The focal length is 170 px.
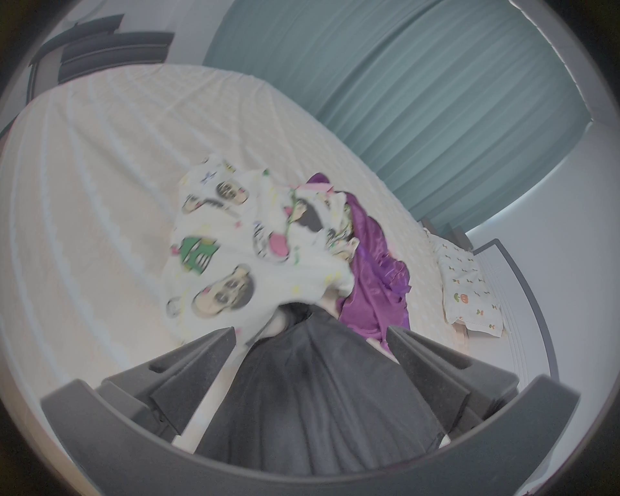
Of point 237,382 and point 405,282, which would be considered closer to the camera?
point 237,382

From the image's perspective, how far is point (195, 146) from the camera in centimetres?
25.3

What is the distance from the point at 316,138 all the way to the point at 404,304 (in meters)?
0.733

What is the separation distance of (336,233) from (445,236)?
1.554 m

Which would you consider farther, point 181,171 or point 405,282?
point 405,282

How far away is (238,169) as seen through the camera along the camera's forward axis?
9.96 inches

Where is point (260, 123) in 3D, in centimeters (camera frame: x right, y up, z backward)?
(-15.6, 39.8, -44.8)

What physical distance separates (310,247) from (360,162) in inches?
38.23

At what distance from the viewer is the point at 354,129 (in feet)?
3.843

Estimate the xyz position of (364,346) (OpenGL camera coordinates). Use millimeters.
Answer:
(88, -157, -235)

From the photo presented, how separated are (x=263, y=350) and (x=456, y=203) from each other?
5.730 ft

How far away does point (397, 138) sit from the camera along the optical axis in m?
1.087

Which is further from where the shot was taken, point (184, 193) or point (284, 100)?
point (284, 100)

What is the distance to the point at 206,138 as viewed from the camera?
0.915 ft

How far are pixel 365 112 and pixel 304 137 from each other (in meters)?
0.915

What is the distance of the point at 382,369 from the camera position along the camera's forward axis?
0.236 metres

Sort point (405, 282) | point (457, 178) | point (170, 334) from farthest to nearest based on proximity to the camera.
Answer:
point (457, 178), point (405, 282), point (170, 334)

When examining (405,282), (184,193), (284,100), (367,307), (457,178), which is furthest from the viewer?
(457,178)

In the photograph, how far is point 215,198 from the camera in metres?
0.183

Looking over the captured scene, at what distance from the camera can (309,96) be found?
1122mm

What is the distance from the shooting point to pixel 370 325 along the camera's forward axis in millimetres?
246

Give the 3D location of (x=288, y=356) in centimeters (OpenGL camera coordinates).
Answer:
(-2.4, -12.7, -17.5)

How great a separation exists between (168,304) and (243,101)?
27.99 inches
